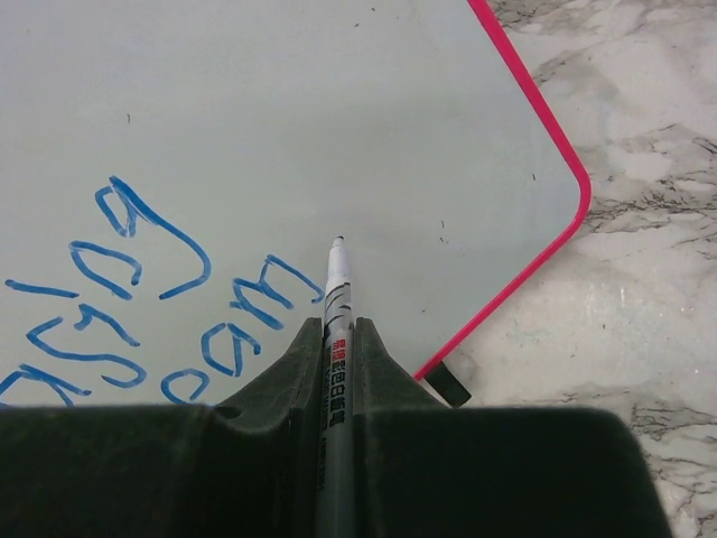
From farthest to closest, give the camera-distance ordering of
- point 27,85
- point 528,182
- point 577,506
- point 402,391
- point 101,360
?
1. point 528,182
2. point 101,360
3. point 27,85
4. point 402,391
5. point 577,506

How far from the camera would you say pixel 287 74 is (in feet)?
0.578

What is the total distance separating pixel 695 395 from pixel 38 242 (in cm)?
32.2

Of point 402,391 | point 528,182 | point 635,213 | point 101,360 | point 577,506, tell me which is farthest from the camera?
point 635,213

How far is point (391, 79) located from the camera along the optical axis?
0.188 m

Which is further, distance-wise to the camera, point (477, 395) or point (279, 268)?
point (477, 395)

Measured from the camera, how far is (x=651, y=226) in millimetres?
249

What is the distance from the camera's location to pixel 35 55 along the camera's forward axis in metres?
0.150

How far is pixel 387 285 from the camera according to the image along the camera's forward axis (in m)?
0.227

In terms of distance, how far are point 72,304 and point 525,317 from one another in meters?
0.236

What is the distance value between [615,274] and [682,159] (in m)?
0.076

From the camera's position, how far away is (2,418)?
3.3 cm

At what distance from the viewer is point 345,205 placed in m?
0.203

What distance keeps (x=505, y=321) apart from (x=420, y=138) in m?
0.127

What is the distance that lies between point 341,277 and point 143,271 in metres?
0.093

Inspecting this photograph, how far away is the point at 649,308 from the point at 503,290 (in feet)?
0.267

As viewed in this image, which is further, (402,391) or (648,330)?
(648,330)

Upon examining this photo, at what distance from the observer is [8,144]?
15.8 centimetres

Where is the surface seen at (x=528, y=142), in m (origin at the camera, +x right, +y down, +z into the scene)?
(0.082, -0.064, 0.216)

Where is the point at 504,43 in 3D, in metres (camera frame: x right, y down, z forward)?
(0.063, -0.101, 0.193)

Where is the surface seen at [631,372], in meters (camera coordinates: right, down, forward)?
(0.150, 0.056, 0.242)

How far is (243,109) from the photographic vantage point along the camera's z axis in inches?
6.95

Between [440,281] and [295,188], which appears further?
[440,281]
